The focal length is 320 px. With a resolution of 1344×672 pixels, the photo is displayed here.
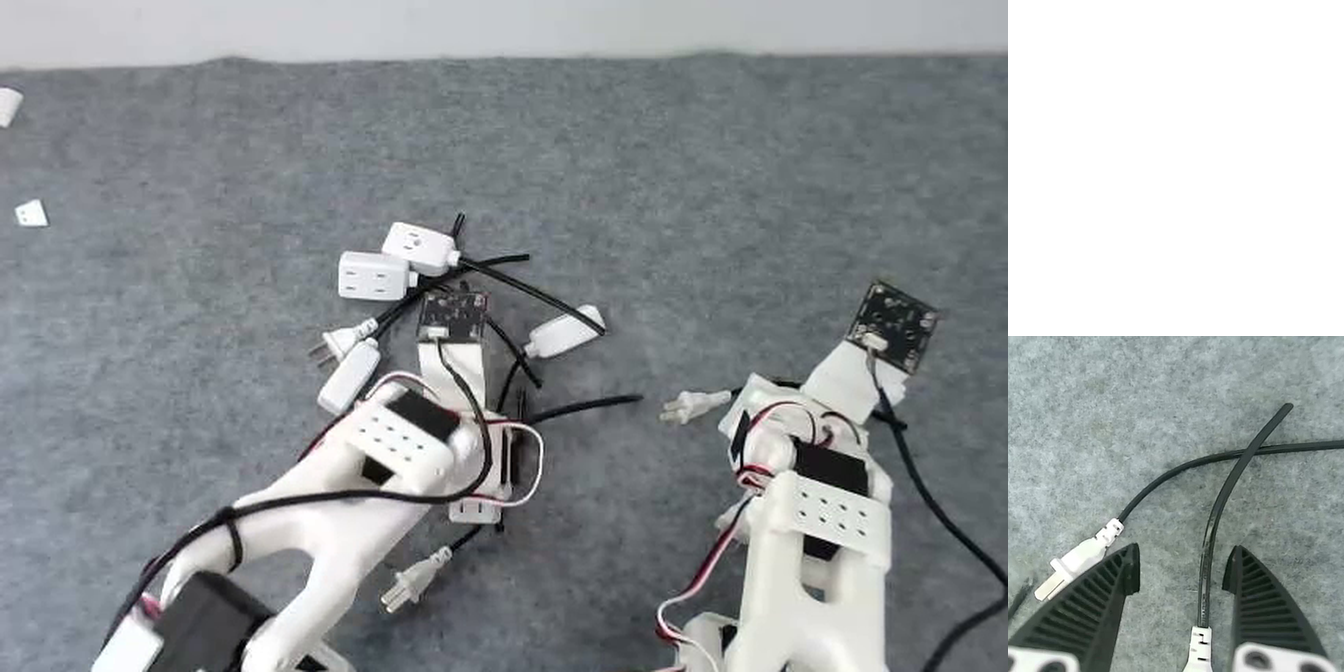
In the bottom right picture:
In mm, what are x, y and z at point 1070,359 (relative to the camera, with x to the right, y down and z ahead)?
(-62, -85, 182)

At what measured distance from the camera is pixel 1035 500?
17.6 cm

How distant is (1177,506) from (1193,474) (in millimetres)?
19

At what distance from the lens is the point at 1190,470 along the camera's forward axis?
0.169m

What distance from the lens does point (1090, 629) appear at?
8.5cm

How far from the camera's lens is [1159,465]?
0.559ft

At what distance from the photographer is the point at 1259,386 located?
6.64 inches

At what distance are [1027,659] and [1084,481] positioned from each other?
115 millimetres

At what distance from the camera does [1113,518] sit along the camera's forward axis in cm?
16.9

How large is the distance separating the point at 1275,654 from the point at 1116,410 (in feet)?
0.474

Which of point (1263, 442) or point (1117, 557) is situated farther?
point (1263, 442)

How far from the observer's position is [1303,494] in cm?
16.2

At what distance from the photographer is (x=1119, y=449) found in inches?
6.83

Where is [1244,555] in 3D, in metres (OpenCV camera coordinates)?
(0.026, 0.019, 0.122)

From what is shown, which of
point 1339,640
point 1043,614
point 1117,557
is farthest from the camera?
point 1339,640

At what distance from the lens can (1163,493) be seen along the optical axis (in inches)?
6.64

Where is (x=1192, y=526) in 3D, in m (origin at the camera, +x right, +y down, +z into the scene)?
(0.008, 0.012, 0.165)

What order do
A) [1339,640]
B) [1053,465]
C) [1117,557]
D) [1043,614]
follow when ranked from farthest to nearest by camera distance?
[1053,465], [1339,640], [1117,557], [1043,614]

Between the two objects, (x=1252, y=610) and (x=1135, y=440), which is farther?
(x=1135, y=440)

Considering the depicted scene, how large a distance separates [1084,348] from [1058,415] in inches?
1.65

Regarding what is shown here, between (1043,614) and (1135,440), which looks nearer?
(1043,614)

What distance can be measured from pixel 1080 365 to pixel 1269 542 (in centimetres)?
14.3

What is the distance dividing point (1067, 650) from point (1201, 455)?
0.383 ft
